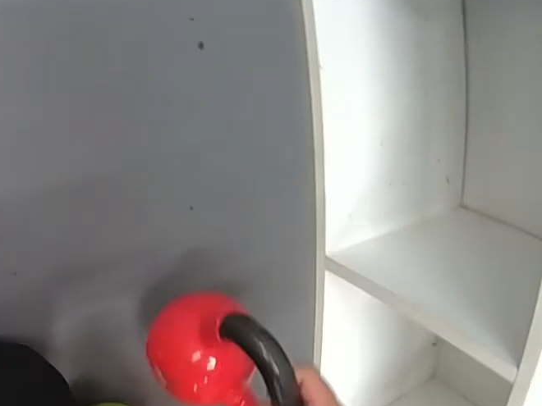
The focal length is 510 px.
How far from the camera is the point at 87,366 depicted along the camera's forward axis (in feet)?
1.605

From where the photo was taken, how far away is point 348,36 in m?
0.578

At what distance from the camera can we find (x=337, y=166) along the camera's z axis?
0.612 meters

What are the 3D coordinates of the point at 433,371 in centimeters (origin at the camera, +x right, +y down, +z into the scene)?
(33.5, 31.1, 92.5)

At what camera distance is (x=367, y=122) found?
631 mm

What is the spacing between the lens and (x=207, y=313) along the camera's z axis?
0.445 m

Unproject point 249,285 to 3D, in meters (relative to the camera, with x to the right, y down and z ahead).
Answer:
(-0.025, 0.097, 0.590)

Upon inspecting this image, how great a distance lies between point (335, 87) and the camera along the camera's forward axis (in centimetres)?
58.2

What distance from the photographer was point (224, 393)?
1.519 ft

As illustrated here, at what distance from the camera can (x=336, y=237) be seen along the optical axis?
636 millimetres

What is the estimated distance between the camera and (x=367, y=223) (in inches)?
26.31
